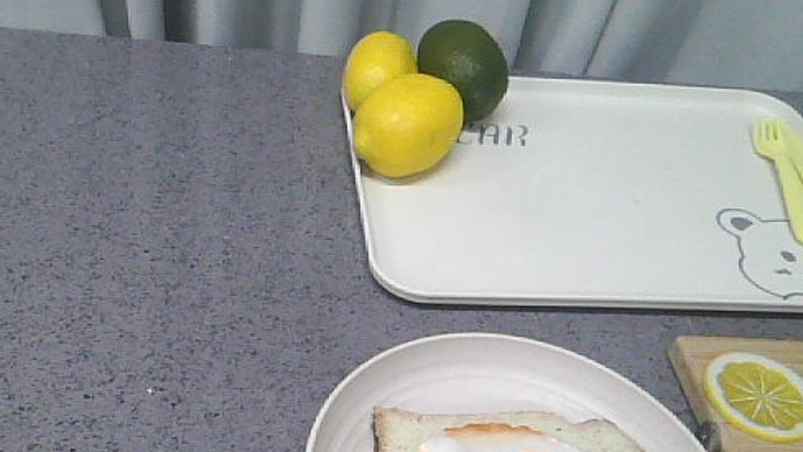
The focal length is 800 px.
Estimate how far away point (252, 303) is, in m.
0.471
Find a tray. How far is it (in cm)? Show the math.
Pixel: (596, 191)
Edges: (358, 187), (779, 198)
Span in the image = sqrt((779 - 358)**2 + (198 - 187)**2) = 421 px
Real span ~ 31.0 cm
Depth = focal length * real span / span in the image = 800 * 31.0 / 421 = 58.9 cm
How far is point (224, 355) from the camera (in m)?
0.441
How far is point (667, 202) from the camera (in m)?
0.580
